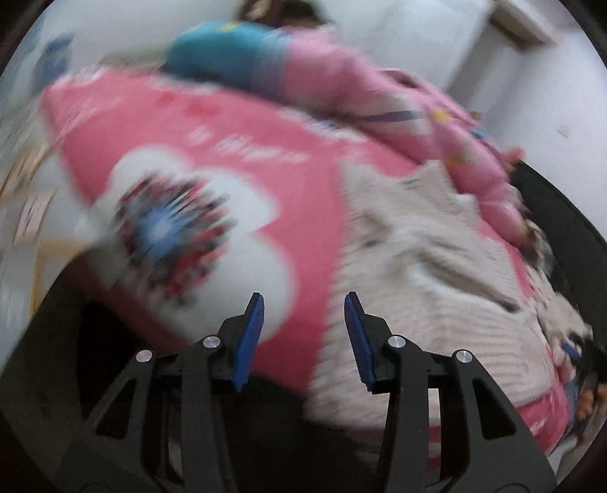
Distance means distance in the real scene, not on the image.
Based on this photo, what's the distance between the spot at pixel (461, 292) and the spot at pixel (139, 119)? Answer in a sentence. The Euclidean distance from the spot at pixel (461, 292) to the spot at pixel (139, 119) measures 532 mm.
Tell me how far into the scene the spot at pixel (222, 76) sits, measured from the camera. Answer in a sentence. Judging by eye, the spot at pixel (222, 76) is 541 mm from the camera.
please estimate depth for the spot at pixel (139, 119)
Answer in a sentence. The distance from the camera to the spot at pixel (139, 119) is 269 mm.
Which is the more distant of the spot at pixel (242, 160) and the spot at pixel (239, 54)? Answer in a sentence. For the spot at pixel (242, 160) versus the spot at pixel (239, 54), the deeper object is the spot at pixel (239, 54).
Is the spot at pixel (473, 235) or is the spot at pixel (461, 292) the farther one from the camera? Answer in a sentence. Depth comparison of the spot at pixel (473, 235) and the spot at pixel (461, 292): the farther is the spot at pixel (473, 235).
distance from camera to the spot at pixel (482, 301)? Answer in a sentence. In camera coordinates, the spot at pixel (482, 301) has a depth of 233 mm.
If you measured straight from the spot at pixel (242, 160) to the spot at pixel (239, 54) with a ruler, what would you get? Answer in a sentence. A string stretched from the spot at pixel (242, 160) to the spot at pixel (239, 54) would measure 476 mm.
